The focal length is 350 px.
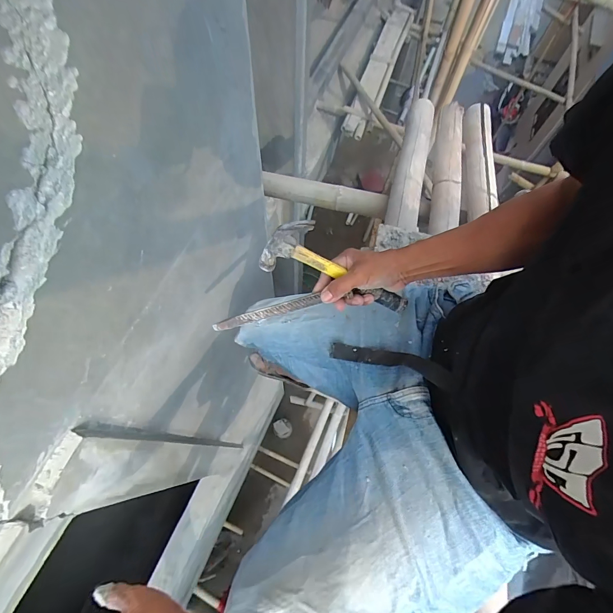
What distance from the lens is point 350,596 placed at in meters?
0.39

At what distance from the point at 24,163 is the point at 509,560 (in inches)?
24.41

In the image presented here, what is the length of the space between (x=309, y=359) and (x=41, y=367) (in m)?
0.37

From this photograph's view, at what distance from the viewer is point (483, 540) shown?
0.40 meters

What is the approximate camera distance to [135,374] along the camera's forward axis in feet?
1.80

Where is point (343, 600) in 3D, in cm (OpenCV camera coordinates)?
(4.2, 33.4, 39.2)

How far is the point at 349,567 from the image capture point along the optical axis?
1.312ft

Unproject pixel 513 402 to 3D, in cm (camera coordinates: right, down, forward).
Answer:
(19.1, 8.9, 31.9)

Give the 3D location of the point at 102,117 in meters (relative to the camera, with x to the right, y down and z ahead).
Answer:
(-0.182, -0.168, 0.308)

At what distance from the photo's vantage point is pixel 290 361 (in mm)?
621

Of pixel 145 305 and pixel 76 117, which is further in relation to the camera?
pixel 145 305

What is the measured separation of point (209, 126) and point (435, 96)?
6.529 feet

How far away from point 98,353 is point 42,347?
0.09 m

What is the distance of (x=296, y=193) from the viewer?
959 mm

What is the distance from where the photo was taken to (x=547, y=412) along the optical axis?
275mm

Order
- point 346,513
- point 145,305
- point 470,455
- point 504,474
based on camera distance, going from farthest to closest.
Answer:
point 145,305, point 346,513, point 470,455, point 504,474

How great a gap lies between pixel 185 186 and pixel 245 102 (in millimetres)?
170

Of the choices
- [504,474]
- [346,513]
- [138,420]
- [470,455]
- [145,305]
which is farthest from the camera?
[138,420]

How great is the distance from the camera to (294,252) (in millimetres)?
487

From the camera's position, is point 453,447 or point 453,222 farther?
point 453,222

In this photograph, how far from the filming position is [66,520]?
496 millimetres

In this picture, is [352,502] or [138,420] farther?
[138,420]

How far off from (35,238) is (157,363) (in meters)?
0.34
